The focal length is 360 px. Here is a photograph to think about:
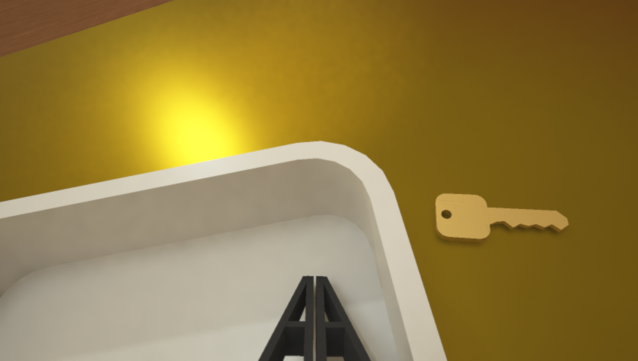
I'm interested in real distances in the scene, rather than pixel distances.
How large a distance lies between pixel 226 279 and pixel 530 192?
0.126m

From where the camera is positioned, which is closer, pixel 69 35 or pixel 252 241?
pixel 252 241

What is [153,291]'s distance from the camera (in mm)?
140

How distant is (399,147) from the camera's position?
167 millimetres

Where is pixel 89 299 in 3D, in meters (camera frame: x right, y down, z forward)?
(-0.090, 0.047, 0.141)

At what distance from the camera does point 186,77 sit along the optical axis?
8.58 inches

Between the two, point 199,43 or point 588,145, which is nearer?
point 588,145

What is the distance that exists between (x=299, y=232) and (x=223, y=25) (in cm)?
17.1

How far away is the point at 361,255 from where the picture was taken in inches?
5.38

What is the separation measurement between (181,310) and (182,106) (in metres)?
0.117

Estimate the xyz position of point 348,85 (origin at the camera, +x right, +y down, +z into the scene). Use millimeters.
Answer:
(16, -52, 195)

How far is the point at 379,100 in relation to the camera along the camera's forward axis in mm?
186

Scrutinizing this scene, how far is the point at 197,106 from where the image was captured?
7.95 inches

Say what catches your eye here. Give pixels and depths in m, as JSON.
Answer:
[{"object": "key", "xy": [480, 218], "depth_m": 0.138}]

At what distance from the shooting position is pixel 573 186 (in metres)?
0.144

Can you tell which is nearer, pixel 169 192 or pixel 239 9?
pixel 169 192

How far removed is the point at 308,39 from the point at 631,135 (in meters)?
0.171

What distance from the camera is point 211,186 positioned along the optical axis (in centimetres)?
12.3
